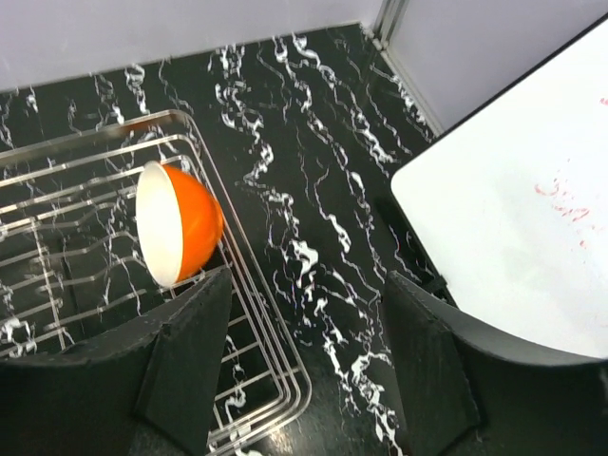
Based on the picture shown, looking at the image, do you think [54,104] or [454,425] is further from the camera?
[54,104]

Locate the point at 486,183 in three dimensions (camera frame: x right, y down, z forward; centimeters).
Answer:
(19.5, -5.3, 40.4)

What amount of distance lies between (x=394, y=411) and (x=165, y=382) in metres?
0.372

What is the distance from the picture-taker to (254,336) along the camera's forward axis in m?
0.403

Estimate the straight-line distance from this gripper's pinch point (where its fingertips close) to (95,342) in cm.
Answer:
8.3

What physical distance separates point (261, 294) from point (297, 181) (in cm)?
15.6

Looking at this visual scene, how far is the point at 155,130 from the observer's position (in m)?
0.491

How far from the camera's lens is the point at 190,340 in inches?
3.76

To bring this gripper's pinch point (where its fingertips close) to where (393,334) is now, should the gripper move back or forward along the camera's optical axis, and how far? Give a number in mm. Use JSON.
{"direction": "back", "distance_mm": 21}

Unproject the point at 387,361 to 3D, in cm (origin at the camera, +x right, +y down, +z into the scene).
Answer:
(8.8, 14.4, 41.2)

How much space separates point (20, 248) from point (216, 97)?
306 mm

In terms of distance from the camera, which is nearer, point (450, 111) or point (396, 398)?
point (396, 398)

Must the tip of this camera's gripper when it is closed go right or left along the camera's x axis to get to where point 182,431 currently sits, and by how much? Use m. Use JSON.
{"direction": "left", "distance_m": 0.029}

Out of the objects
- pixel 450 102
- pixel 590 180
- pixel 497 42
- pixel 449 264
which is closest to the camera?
pixel 590 180

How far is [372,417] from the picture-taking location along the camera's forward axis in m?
0.387

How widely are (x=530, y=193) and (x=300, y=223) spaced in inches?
10.02

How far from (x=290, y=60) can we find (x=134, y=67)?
0.228 metres

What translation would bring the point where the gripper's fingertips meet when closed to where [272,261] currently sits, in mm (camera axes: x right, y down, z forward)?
(-40, 16, 291)

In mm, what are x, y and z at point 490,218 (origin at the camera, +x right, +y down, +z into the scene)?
(198, -14, 400)

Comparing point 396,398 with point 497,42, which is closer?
point 396,398

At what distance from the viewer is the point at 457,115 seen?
57.9 cm

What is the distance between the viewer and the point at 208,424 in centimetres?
11.4

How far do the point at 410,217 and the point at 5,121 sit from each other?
1.719ft

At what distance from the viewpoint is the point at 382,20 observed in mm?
635

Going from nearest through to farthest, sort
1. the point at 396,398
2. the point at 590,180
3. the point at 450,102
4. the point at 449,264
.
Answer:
the point at 590,180
the point at 396,398
the point at 449,264
the point at 450,102

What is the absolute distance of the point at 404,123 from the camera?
555mm

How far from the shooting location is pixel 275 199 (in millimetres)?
474
